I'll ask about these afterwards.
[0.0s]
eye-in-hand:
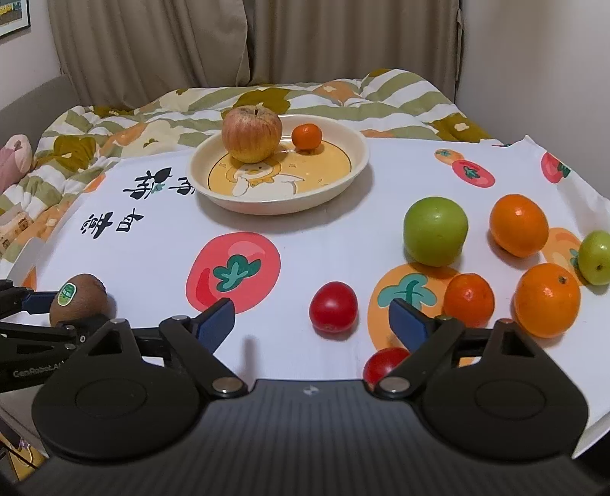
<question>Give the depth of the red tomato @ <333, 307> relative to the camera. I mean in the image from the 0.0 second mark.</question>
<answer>The camera is separated from the red tomato @ <333, 307> by 165 millimeters.</answer>
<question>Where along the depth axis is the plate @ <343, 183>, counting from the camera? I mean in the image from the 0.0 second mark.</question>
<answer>Relative to the camera, the plate @ <343, 183> sits at a depth of 237 millimeters.</answer>
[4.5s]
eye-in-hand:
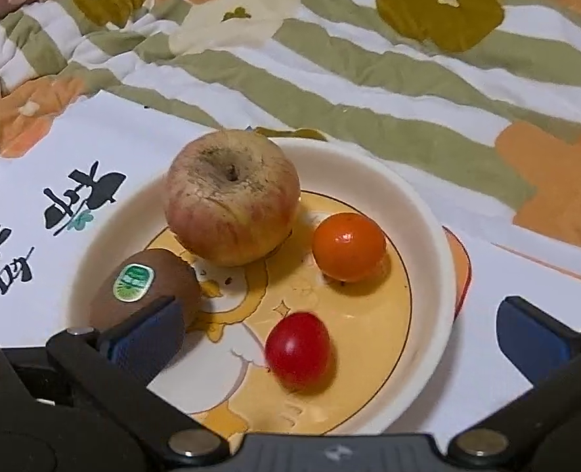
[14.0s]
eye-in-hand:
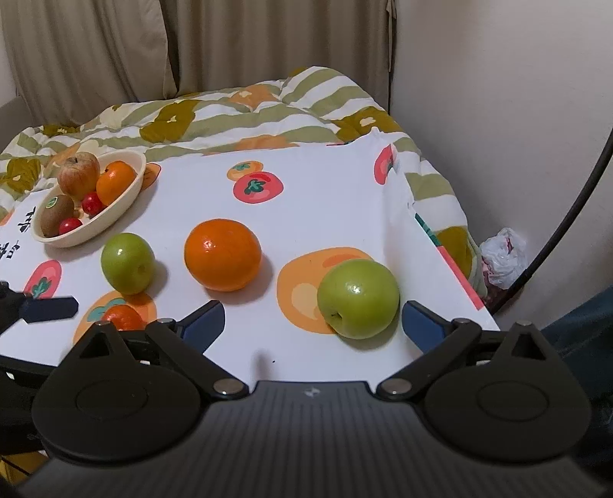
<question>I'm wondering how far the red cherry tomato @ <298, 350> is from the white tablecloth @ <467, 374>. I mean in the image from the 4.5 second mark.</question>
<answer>Measured in 3D, the distance from the white tablecloth @ <467, 374> to the red cherry tomato @ <298, 350> is 82 millimeters.</answer>
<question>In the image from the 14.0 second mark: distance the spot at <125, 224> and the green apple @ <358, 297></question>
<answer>Between the spot at <125, 224> and the green apple @ <358, 297>, the distance is 274 millimeters.</answer>
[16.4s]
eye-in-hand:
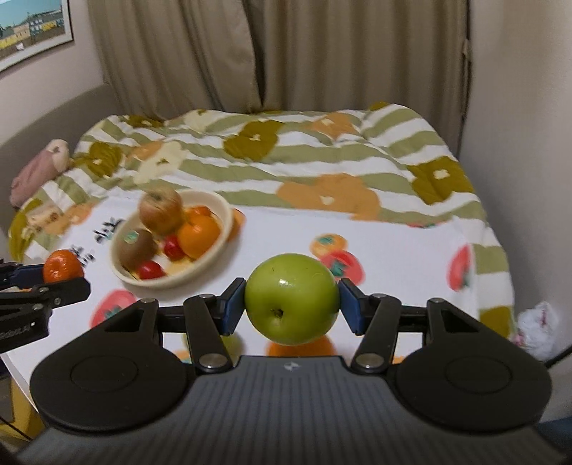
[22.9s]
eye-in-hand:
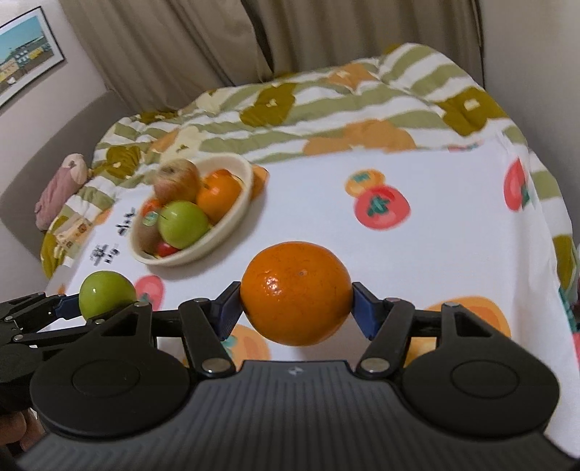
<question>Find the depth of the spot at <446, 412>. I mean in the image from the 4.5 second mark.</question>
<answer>In camera coordinates, the spot at <446, 412> has a depth of 205 millimeters.</answer>
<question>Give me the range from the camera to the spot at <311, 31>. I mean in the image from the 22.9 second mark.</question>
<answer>Judging by eye, the spot at <311, 31> is 1023 millimeters from the camera.</answer>
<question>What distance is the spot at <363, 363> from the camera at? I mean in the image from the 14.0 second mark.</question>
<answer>Measured from the camera, the spot at <363, 363> is 177 millimeters away.</answer>
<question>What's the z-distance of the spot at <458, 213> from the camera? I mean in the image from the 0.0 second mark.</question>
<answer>In camera coordinates, the spot at <458, 213> has a depth of 186 millimeters.</answer>
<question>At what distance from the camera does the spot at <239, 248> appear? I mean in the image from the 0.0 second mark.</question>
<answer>The spot at <239, 248> appears at a camera distance of 234 millimeters.</answer>
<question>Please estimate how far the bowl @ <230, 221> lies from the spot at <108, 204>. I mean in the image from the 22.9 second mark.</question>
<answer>A string stretched from the bowl @ <230, 221> to the spot at <108, 204> would measure 968 millimeters.</answer>
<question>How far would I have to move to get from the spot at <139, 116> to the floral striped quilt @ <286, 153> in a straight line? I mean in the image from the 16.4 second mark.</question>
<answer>Measured point to point, the spot at <139, 116> and the floral striped quilt @ <286, 153> are 1178 millimeters apart.</answer>
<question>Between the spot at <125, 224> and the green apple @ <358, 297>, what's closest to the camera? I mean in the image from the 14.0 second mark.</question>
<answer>Of the spot at <125, 224> and the green apple @ <358, 297>, the camera is closer to the green apple @ <358, 297>.</answer>
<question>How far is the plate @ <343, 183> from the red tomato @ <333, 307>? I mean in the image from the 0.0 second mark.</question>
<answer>The distance of the plate @ <343, 183> from the red tomato @ <333, 307> is about 113 millimeters.</answer>
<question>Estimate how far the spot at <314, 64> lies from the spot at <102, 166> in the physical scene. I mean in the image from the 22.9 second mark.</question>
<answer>The actual distance between the spot at <102, 166> and the spot at <314, 64> is close to 1164 millimeters.</answer>
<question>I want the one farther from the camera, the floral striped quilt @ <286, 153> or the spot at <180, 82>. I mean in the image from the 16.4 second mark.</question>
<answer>Checking the floral striped quilt @ <286, 153> against the spot at <180, 82>, the farther from the camera turns out to be the spot at <180, 82>.</answer>
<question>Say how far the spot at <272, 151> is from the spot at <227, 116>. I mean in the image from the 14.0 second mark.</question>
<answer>Straight-line distance, the spot at <272, 151> to the spot at <227, 116>: 537 millimeters.</answer>
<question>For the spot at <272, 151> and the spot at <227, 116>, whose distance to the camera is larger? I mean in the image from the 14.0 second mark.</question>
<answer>Between the spot at <272, 151> and the spot at <227, 116>, the object deeper in the scene is the spot at <227, 116>.</answer>
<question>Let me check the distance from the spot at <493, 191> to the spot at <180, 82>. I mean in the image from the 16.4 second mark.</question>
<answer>Straight-line distance, the spot at <493, 191> to the spot at <180, 82>: 1640 millimeters.</answer>
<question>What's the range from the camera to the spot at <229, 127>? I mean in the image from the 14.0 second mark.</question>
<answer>The scene depth at the spot at <229, 127> is 792 millimeters.</answer>
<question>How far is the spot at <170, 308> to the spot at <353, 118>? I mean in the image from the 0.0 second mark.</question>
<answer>Straight-line distance, the spot at <170, 308> to the spot at <353, 118>: 760 millimeters.</answer>
